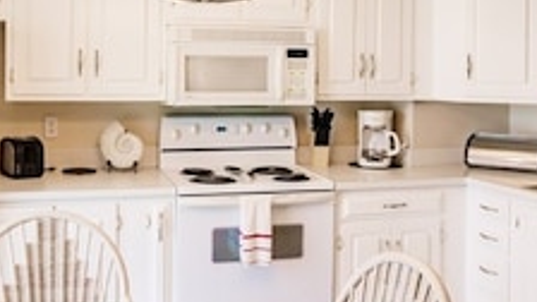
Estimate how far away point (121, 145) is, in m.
3.68
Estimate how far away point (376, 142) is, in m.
4.01
